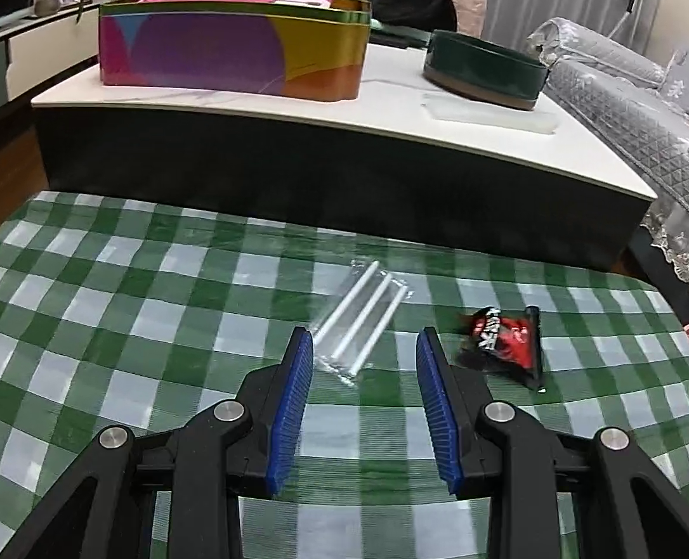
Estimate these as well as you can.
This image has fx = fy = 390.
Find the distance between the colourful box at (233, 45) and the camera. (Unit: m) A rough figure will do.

0.25 meters

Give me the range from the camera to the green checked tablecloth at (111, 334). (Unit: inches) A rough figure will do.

9 inches

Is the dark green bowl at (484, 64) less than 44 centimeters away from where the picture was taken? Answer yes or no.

Yes

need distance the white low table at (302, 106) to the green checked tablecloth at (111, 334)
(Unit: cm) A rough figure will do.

21 centimeters

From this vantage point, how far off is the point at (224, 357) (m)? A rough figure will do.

0.23 meters

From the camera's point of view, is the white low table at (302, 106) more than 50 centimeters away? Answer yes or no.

No

